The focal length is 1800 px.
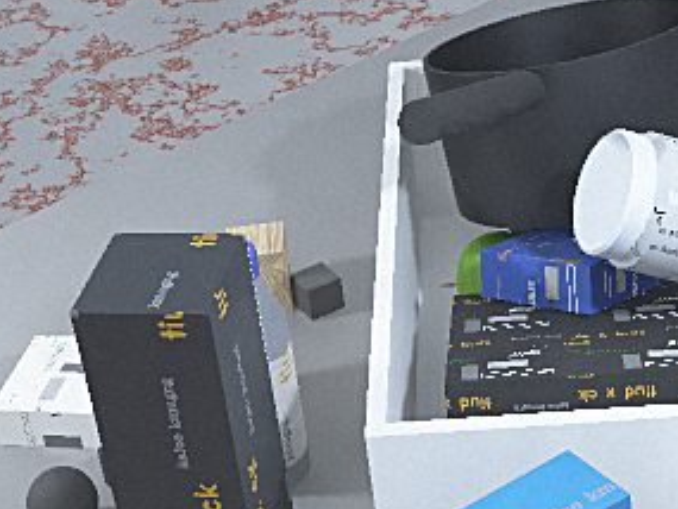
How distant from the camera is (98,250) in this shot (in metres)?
1.272

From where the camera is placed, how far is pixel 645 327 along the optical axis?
0.970m

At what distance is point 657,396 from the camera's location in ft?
2.957

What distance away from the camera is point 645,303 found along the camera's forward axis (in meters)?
1.013

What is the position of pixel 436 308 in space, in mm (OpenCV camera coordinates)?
(63, 34, 1154)

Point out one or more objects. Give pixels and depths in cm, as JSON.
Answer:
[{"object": "pot", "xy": [560, 101], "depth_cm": 100.4}, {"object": "box", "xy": [189, 426], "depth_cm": 86.3}]

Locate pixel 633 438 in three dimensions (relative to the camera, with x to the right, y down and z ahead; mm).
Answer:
(140, 87, 852)

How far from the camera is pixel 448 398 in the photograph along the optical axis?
911 millimetres

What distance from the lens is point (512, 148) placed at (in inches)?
40.34

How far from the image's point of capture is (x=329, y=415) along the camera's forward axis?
1078 mm

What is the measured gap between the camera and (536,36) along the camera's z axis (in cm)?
115.8
